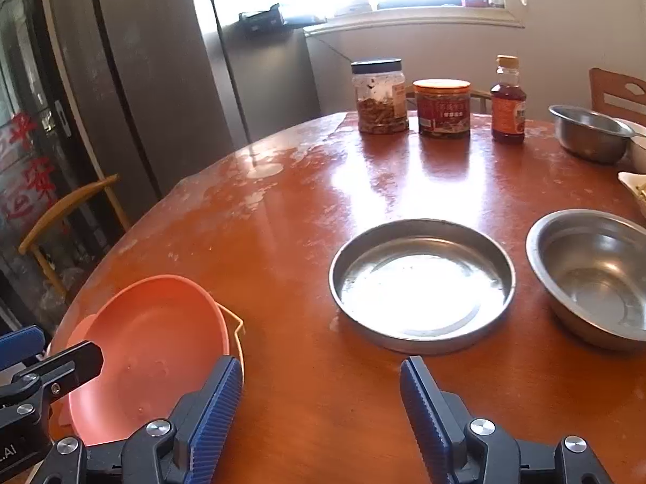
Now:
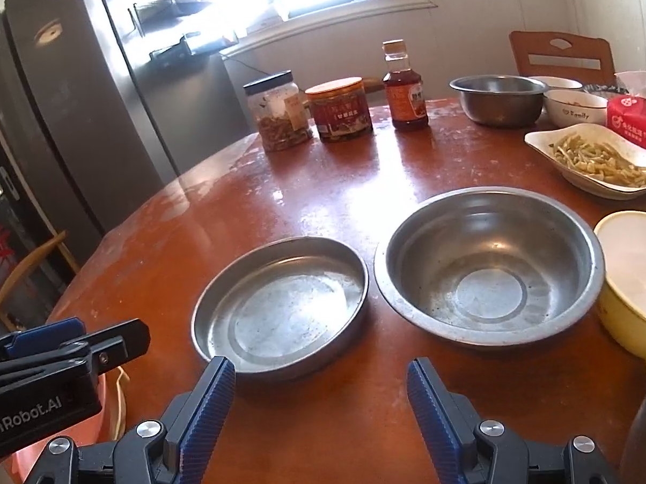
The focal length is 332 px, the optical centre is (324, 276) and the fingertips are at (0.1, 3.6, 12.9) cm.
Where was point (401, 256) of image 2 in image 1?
[542, 255]
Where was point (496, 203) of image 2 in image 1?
[615, 230]
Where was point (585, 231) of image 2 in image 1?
out of view
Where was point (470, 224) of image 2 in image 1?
[592, 242]
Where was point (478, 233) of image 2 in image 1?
[598, 252]
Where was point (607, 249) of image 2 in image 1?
out of view
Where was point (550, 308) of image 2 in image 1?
[645, 325]
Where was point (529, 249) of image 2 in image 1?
[633, 274]
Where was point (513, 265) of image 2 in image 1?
[615, 284]
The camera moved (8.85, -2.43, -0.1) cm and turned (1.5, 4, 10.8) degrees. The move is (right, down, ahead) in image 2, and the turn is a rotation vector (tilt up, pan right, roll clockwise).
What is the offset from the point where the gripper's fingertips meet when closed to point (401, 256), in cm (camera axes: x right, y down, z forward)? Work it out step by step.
Same point in image 1: (542, 255)
Lens distortion: too large to triangulate
Depth by eye ≈ 21.7 cm
Right of the camera = (x − centre x) × depth ÷ focal length = (401 − 324) × 21.7 ÷ 332 = 5.0 cm
Down from the camera = (y − centre y) × depth ÷ focal length = (256 − 276) × 21.7 ÷ 332 = -1.3 cm
From the fingertips = (right, down, depth) − fingertips = (5.0, -1.3, 21.7) − (0.1, 3.6, 12.9) = (4.9, -4.9, 8.8) cm
Between the fingers? no
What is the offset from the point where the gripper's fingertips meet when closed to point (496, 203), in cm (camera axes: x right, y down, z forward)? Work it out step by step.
Same point in image 1: (615, 230)
Lens distortion: too large to triangulate
Depth by eye ≈ 22.1 cm
Right of the camera ≈ 12.9 cm
Down from the camera ≈ -5.5 cm
From the fingertips = (right, down, depth) − fingertips = (12.9, -5.5, 22.1) − (0.1, 3.6, 12.9) = (12.8, -9.1, 9.2) cm
Between the fingers? no
